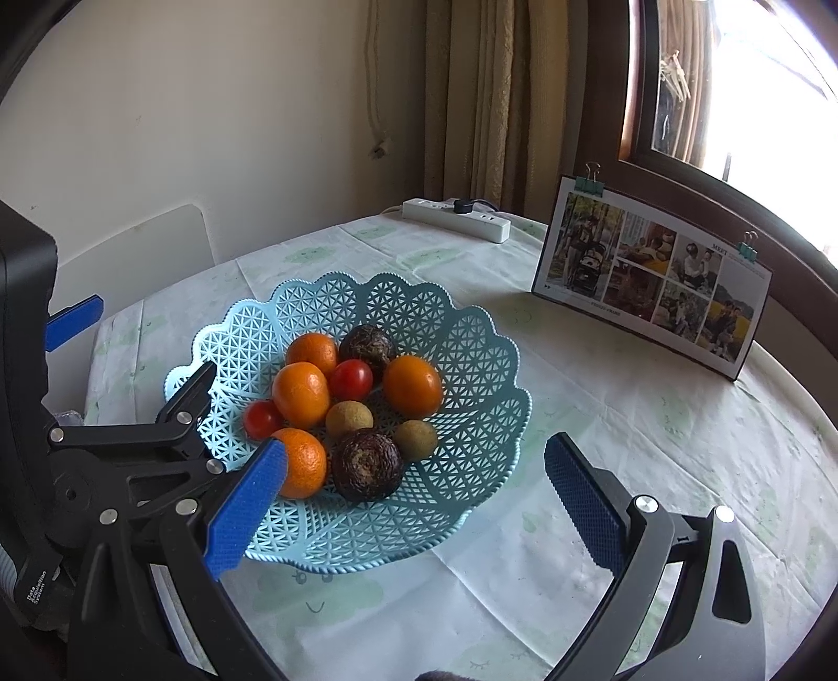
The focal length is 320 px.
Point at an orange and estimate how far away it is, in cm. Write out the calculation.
Position in the image: (411, 386)
Edges: (387, 367), (438, 406)
Apparent span = √((438 − 387)² + (406 − 367)²) = 64 px
Physical span ≈ 4.2 cm
Depth = focal length × physical span / apparent span = 320 × 4.2 / 64 = 21.0 cm
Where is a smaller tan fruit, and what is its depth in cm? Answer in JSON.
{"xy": [347, 417], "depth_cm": 18.1}
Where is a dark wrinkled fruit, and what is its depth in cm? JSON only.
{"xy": [367, 467], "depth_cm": 16.0}
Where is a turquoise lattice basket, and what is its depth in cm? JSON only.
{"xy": [324, 535], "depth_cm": 13.2}
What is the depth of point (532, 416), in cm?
21.9
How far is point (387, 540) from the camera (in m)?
0.122
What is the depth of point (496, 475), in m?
0.131
